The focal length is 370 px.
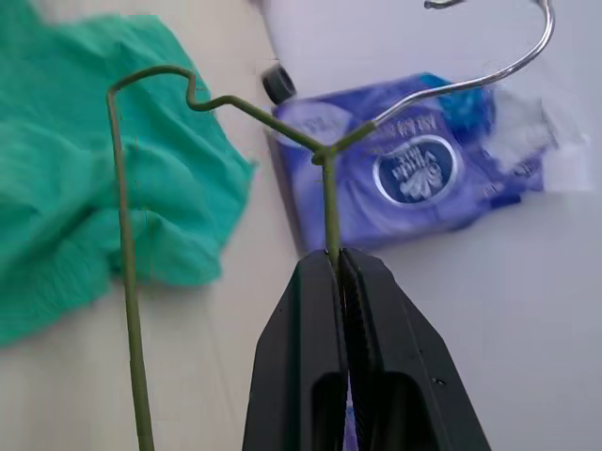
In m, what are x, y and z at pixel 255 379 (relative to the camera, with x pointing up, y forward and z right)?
(-0.025, 0.061, -0.007)

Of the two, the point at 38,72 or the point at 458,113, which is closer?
the point at 38,72

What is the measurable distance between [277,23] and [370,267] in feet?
2.722

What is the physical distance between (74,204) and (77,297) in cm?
5.1

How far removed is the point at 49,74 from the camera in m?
0.244

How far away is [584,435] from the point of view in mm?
534

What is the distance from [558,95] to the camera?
571 millimetres

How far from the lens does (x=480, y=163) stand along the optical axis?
1.887ft

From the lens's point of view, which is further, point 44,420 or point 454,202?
point 454,202

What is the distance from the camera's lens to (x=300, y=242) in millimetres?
541

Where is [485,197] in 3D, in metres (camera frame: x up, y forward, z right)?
(0.043, 0.562, 0.287)

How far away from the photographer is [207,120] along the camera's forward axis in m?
0.387

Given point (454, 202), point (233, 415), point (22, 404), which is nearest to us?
point (22, 404)

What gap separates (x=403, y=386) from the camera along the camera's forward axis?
60 mm

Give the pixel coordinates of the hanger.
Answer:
(123, 235)

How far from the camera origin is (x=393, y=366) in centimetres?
6.0

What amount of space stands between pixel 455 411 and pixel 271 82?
2.140ft

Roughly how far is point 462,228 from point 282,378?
22.70 inches
